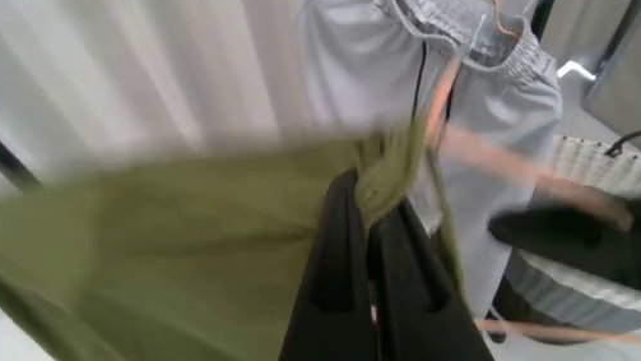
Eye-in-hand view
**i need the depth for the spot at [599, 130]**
around 158 centimetres

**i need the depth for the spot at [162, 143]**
around 123 centimetres

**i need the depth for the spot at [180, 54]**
around 107 centimetres

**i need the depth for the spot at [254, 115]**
around 130 centimetres

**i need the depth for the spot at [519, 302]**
around 105 centimetres

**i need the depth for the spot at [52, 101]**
around 104 centimetres

